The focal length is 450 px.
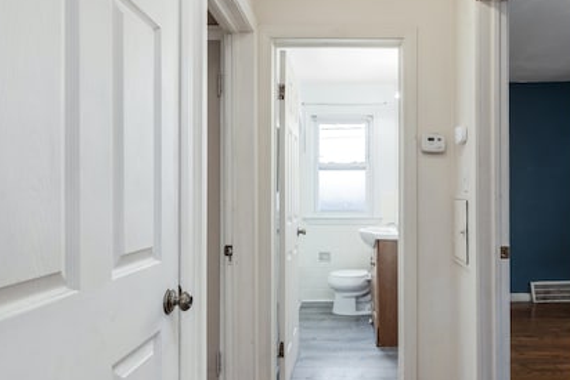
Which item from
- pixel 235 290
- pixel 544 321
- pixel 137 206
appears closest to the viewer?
pixel 137 206

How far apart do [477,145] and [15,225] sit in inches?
66.3

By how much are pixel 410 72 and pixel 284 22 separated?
2.32ft

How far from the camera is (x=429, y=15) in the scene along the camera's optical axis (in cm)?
228

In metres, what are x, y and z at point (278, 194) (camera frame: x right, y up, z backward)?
(-0.03, -0.02, -2.54)

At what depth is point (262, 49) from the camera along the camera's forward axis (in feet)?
7.73

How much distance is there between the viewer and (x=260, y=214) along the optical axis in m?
2.34

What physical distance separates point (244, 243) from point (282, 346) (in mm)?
716

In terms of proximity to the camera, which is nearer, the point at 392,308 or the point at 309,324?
the point at 392,308

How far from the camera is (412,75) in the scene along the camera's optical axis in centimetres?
227

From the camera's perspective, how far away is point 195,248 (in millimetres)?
1375

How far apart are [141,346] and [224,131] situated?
56.0 inches

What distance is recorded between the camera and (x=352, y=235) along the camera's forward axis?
4.60 metres

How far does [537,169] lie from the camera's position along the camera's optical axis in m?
4.70

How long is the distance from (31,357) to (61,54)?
455 millimetres

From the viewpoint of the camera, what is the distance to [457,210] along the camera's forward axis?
2110 millimetres

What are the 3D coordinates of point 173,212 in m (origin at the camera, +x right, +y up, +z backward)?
(-0.28, -0.06, -1.19)

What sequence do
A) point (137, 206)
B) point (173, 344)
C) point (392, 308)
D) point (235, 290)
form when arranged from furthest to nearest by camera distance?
1. point (392, 308)
2. point (235, 290)
3. point (173, 344)
4. point (137, 206)

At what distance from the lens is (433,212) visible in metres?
2.25

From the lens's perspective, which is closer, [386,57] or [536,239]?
[386,57]

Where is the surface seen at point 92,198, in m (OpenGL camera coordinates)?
(-0.33, -0.01, -0.82)

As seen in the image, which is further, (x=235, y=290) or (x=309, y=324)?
(x=309, y=324)

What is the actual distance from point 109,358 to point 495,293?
150 centimetres
